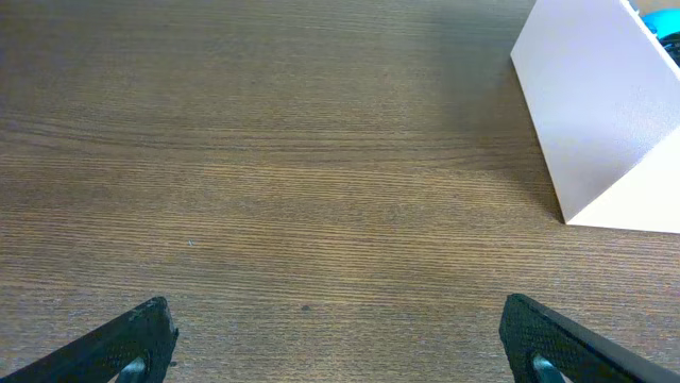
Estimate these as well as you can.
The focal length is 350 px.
* **point (557, 131) or point (165, 106) nearer camera:** Point (557, 131)
* **box in view:** Yes
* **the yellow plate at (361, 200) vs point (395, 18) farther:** No yellow plate visible
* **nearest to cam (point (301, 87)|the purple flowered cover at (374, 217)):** No purple flowered cover in view
